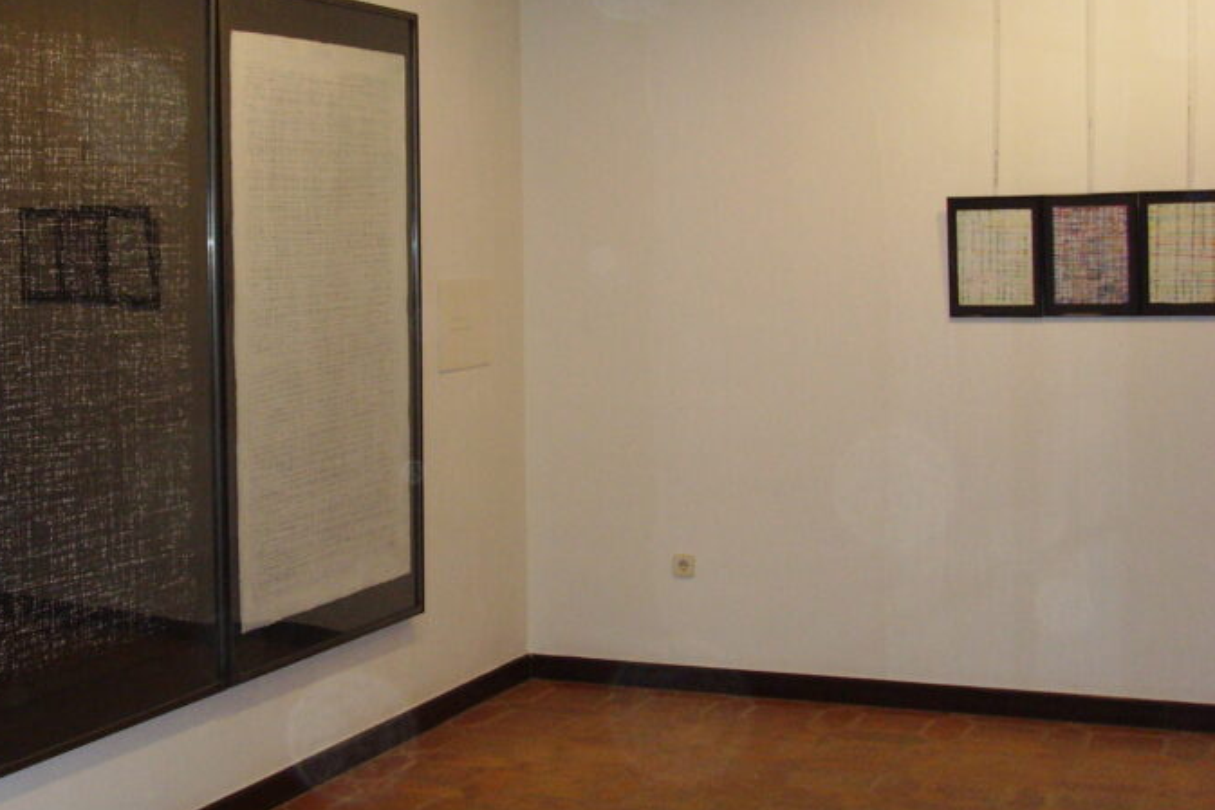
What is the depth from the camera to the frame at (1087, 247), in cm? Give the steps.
Edges: (1095, 195), (1095, 315)
True size parallel to the image plane ≈ 37.3 cm
Size in pixels = 315 − 195 = 120 px
Focal length ≈ 1950 px
Distance from the camera = focal length × true size / size in pixels = 1950 × 37.3 / 120 = 606.1 cm
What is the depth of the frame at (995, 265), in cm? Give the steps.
Edges: (995, 196), (995, 317)
True size parallel to the image plane ≈ 38.2 cm
Size in pixels = 317 − 196 = 121 px
Distance from the camera = focal length × true size / size in pixels = 1950 × 38.2 / 121 = 615.6 cm
